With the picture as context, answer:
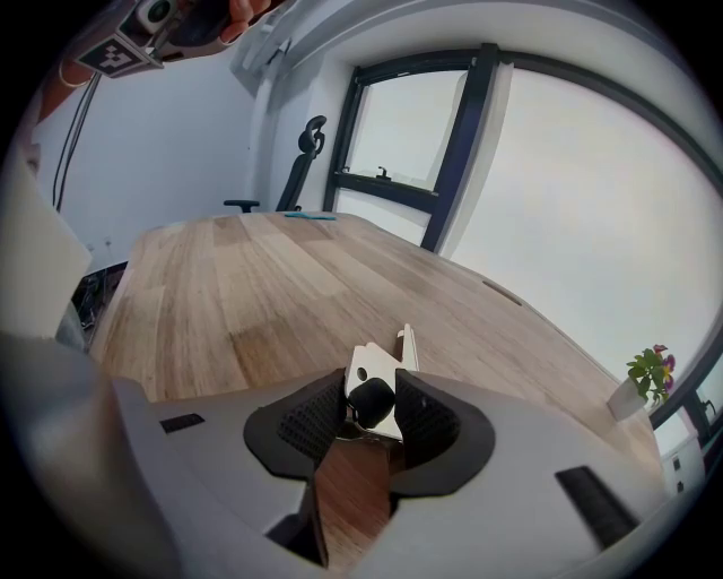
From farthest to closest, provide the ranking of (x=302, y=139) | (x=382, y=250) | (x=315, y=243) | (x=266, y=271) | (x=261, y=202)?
(x=261, y=202) > (x=302, y=139) > (x=382, y=250) > (x=315, y=243) > (x=266, y=271)

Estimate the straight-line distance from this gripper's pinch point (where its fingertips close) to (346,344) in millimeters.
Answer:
53

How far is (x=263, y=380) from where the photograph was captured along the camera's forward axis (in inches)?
4.21

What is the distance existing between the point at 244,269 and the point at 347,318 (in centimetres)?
17.0

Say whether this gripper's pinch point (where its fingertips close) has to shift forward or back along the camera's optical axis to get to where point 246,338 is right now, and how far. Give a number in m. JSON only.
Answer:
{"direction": "forward", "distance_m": 0.025}

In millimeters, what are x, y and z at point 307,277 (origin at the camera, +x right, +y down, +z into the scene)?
(-89, -14, 238)

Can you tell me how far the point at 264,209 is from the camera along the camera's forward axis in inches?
59.43

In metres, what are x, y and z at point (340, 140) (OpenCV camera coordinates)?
(-0.205, -1.045, 0.989)

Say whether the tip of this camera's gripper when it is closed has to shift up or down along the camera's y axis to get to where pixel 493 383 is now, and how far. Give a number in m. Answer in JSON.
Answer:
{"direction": "down", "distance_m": 0.051}

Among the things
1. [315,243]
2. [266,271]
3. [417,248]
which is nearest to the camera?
[266,271]

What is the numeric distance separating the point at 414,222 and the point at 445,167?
0.32m

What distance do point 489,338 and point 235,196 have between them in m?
2.03

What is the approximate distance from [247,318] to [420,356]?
0.18 metres

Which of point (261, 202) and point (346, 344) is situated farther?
point (261, 202)

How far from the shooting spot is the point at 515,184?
0.52m

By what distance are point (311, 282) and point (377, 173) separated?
1.03m

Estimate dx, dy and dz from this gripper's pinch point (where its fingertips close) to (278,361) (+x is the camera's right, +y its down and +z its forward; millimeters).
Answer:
(-68, 8, 17)

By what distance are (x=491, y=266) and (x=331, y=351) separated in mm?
829

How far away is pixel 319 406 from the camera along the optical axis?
2.77 inches

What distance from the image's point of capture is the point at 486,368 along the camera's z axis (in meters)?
0.16

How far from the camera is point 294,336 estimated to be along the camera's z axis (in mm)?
149

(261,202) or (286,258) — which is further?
(261,202)

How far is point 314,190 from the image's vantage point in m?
1.11

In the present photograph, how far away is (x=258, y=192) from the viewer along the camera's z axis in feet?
4.58

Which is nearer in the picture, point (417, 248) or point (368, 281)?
point (368, 281)

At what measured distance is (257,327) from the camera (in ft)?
0.47

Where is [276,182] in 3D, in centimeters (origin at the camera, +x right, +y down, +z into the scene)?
(-85.4, -95.9, 130.7)
